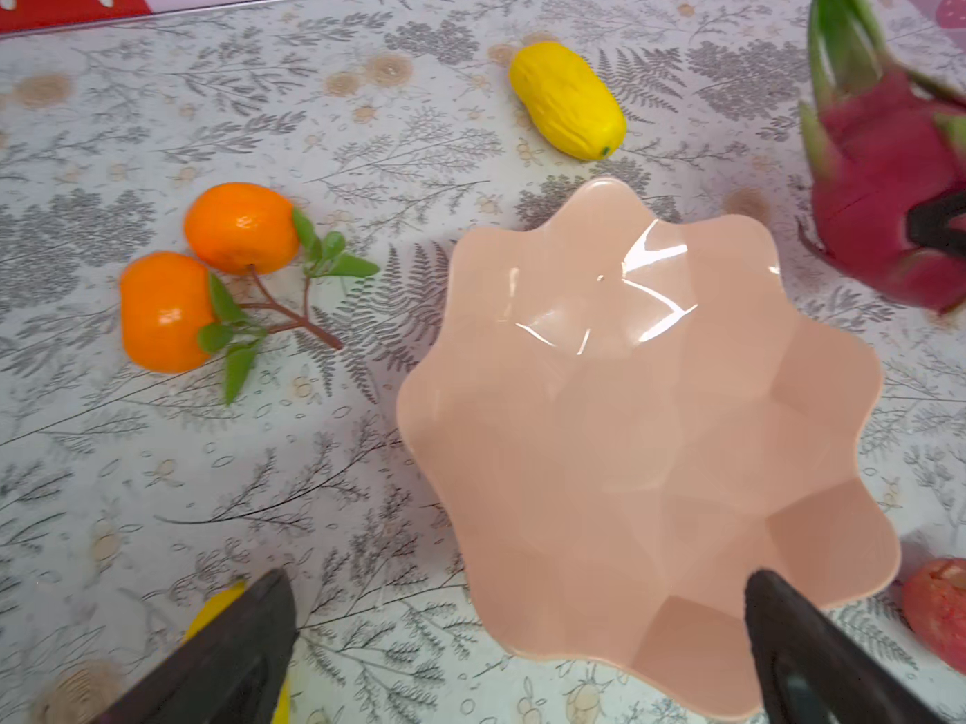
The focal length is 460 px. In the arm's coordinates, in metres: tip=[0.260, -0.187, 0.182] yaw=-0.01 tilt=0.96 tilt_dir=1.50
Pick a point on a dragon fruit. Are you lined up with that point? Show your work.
Dragon fruit: at (899, 141)
Spot straight below the gripper: (496, 595)
Offset right in the image ≈ 0.182 m
Offset up in the image ≈ 0.176 m
Image right, in the arm's axes = (cos(yaw), sin(yaw)) = (cos(-0.01), sin(-0.01)) = (1.000, -0.010)
Image up, in the arm's axes = (-sin(yaw), cos(yaw)) = (0.010, 1.000)
Move = offset right · image right + offset up · image up = 0.182 · (1.000, -0.010) + 0.176 · (0.010, 1.000) = (0.184, 0.174) m
Goal = tip + move = (0.260, -0.187) + (0.184, 0.174) = (0.444, -0.013) m
Distance to move = √(0.184² + 0.174²) = 0.253 m
Lined up (within 0.02 m)? 0.253 ≥ 0.02, so no
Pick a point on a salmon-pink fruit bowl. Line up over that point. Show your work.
Salmon-pink fruit bowl: at (633, 411)
Spot straight below the gripper: (496, 595)
Offset right in the image ≈ 0.083 m
Offset up in the image ≈ 0.092 m
Image right, in the arm's axes = (cos(yaw), sin(yaw)) = (cos(-0.01), sin(-0.01)) = (1.000, -0.010)
Image up, in the arm's axes = (-sin(yaw), cos(yaw)) = (0.010, 1.000)
Move = offset right · image right + offset up · image up = 0.083 · (1.000, -0.010) + 0.092 · (0.010, 1.000) = (0.084, 0.091) m
Goal = tip + move = (0.260, -0.187) + (0.084, 0.091) = (0.344, -0.096) m
Distance to move = √(0.084² + 0.091²) = 0.124 m
Lined up already (within 0.02 m)? 0.124 ≥ 0.02, so no
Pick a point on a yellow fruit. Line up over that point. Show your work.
Yellow fruit: at (572, 106)
Spot straight below the gripper: (496, 595)
Offset right in the image ≈ 0.048 m
Offset up in the image ≈ 0.292 m
Image right, in the arm's axes = (cos(yaw), sin(yaw)) = (cos(-0.01), sin(-0.01)) = (1.000, -0.010)
Image up, in the arm's axes = (-sin(yaw), cos(yaw)) = (0.010, 1.000)
Move = offset right · image right + offset up · image up = 0.048 · (1.000, -0.010) + 0.292 · (0.010, 1.000) = (0.051, 0.292) m
Goal = tip + move = (0.260, -0.187) + (0.051, 0.292) = (0.311, 0.105) m
Distance to move = √(0.051² + 0.292²) = 0.296 m
Lined up already (within 0.02 m)? 0.296 ≥ 0.02, so no
